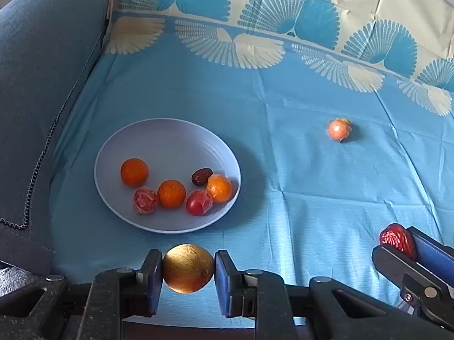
Is the width of the pale plate near 157,140 shorter than 33 cm?
(A) No
(B) Yes
-> (B) Yes
Left or right: in which direction does the patterned blue cloth near 326,195 need to move to be horizontally centred, with the camera kept still?
(A) right
(B) left
-> (B) left
If the patterned blue cloth near 326,195 stays put, which way does the yellow-orange round fruit near 187,268 go to reach it, right or left?
(A) right
(B) left
-> (A) right
